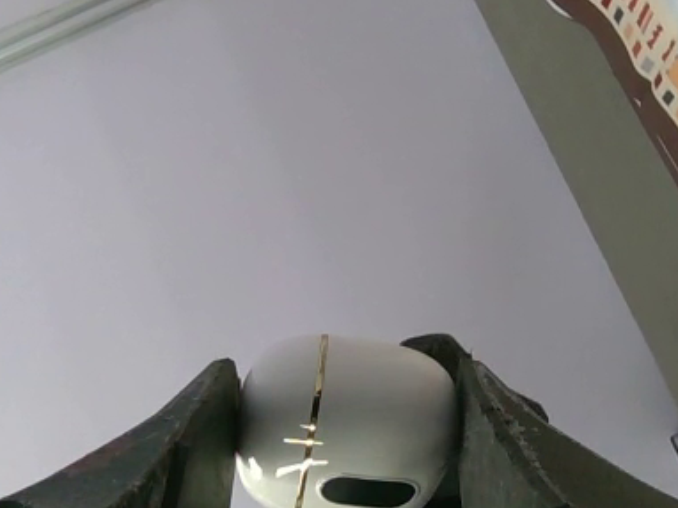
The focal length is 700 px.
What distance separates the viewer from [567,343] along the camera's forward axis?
749 millimetres

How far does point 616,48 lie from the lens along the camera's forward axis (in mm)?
496

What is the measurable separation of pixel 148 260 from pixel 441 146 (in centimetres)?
36.1

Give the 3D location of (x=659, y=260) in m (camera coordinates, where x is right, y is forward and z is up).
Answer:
(0.273, 0.580, -0.005)

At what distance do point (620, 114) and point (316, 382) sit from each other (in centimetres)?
48.2

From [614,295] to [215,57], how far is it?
0.54 metres

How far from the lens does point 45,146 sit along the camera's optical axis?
847 mm

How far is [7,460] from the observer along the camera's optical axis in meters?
0.79

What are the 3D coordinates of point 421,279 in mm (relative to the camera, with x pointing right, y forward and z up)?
(93, 776, -29)

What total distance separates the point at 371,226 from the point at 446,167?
10.8 cm

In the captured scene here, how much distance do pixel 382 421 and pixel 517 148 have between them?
0.70m

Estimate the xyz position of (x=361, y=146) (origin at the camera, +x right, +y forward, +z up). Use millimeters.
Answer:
(26, 807, 123)

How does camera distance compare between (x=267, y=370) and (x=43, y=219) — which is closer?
(x=267, y=370)

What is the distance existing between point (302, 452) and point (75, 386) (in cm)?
73.5

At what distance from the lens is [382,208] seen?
0.79 m

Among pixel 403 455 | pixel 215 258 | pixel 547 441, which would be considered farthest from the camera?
pixel 215 258

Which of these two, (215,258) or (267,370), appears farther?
(215,258)

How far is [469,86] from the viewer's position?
80.4cm

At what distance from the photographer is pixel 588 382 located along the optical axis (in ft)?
2.43

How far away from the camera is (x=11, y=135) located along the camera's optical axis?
0.85 m

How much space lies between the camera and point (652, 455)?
2.370 feet

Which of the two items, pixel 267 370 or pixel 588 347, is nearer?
pixel 267 370

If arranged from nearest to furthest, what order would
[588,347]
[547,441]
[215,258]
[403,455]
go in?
[547,441] < [403,455] < [588,347] < [215,258]
